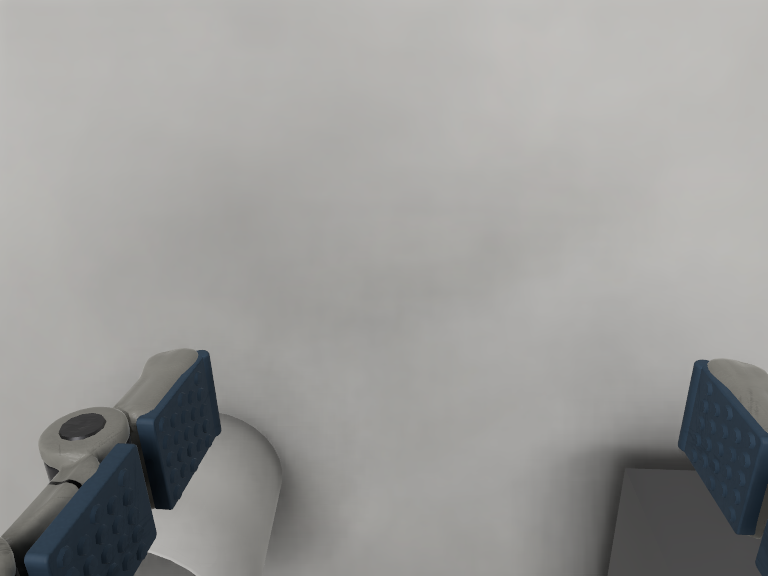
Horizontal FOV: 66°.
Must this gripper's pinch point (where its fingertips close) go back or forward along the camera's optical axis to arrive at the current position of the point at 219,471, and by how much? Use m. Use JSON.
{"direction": "forward", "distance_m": 0.084}

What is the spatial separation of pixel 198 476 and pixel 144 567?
0.211 ft

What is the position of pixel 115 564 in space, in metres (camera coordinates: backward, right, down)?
(-0.099, -0.045, 0.046)

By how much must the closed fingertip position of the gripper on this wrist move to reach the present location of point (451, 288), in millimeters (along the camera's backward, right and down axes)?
(-85, 12, -24)

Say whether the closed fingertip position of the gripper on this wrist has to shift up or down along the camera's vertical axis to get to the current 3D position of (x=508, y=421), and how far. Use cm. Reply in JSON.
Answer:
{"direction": "down", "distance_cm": 3.0}

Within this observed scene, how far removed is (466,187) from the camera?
0.680 feet

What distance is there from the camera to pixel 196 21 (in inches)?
7.62

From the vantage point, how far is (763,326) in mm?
218

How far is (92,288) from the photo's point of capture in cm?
23.5

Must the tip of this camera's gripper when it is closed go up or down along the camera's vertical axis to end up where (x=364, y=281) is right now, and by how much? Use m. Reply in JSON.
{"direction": "up", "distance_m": 0.027}

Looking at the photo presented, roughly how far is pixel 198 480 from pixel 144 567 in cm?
6.5

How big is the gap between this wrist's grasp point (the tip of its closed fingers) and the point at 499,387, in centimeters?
10.6

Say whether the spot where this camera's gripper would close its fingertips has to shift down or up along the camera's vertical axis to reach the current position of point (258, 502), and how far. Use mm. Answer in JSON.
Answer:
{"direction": "down", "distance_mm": 57}

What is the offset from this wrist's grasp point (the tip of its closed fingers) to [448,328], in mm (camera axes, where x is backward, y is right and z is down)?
(-92, 11, -9)

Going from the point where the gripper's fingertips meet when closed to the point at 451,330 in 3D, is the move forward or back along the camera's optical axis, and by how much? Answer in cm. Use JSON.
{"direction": "forward", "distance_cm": 9.2}

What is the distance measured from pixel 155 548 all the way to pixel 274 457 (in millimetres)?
76

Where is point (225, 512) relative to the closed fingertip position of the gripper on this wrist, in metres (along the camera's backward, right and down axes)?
(-0.070, -0.069, 0.054)

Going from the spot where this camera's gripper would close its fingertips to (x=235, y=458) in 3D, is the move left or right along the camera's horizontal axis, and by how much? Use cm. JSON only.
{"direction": "left", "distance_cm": 7.1}

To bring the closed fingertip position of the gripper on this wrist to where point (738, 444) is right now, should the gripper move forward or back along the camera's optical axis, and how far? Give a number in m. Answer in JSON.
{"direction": "back", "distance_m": 0.027}

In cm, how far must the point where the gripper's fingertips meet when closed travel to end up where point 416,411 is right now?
11.1
